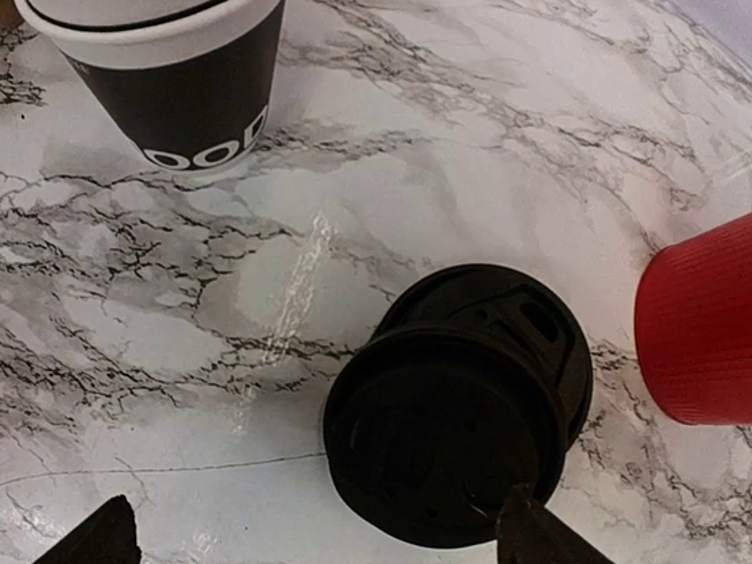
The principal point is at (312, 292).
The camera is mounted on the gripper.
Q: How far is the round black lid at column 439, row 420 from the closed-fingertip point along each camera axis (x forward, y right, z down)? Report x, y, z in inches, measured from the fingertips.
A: (1.8, 1.5, -0.5)
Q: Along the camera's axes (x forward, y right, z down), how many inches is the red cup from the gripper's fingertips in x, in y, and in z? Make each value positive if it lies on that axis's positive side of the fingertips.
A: (2.9, 7.1, -2.1)
